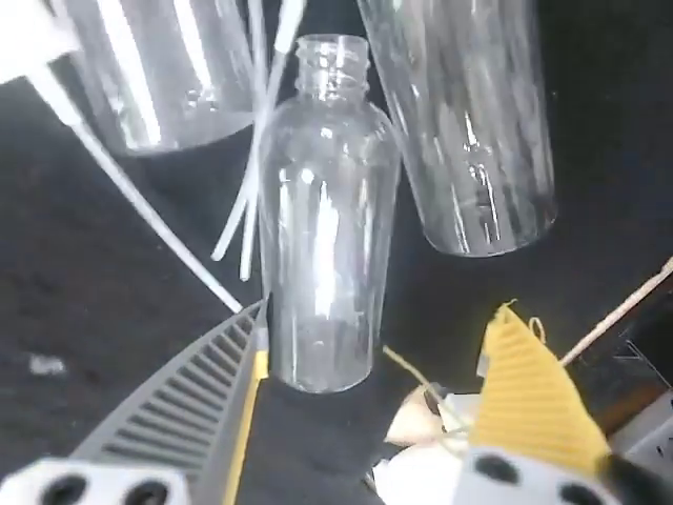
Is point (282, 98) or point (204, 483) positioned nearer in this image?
point (204, 483)

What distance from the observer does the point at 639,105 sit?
0.159 m

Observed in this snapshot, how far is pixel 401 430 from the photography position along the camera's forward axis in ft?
0.766

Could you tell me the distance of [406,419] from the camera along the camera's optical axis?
0.752 ft

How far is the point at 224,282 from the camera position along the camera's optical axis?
0.630 feet

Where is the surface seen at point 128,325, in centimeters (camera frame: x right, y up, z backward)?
(-8.2, -3.3, -20.2)

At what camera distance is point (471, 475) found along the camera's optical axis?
0.075 meters

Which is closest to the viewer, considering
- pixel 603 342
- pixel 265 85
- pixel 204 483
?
pixel 204 483

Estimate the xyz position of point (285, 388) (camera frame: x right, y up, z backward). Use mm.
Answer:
(-18, -66, -220)

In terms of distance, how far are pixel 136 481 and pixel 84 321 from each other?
146mm

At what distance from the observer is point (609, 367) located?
21.4 cm

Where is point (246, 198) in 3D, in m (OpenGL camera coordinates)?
(-0.028, 0.017, -0.172)

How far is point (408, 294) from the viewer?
19.5 centimetres

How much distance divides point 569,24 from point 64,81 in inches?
6.20

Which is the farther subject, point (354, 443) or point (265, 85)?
point (354, 443)

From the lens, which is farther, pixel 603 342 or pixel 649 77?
pixel 603 342

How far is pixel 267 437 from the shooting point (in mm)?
236

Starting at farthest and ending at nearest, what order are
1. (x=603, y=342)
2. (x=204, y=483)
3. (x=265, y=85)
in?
(x=603, y=342), (x=265, y=85), (x=204, y=483)

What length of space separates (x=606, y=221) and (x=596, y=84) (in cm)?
5.2

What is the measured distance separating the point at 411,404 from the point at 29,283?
17.2cm

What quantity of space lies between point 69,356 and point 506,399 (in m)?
0.185

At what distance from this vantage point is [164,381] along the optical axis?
3.81 inches

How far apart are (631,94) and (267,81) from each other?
119 mm
